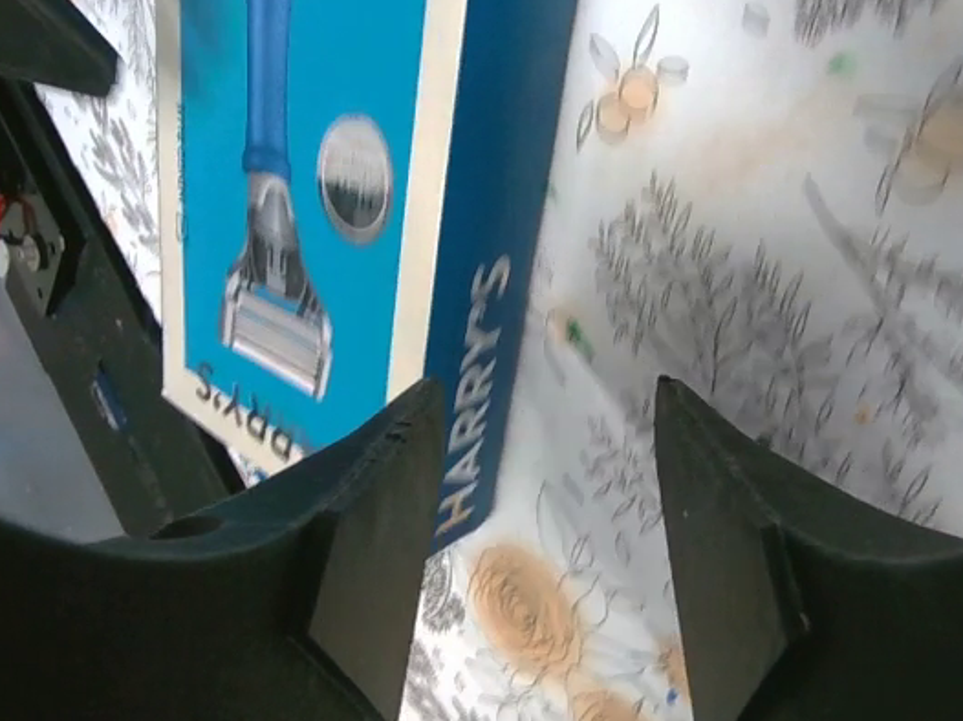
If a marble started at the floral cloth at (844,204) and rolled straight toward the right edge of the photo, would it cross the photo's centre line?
no
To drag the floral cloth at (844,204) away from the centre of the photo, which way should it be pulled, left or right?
right
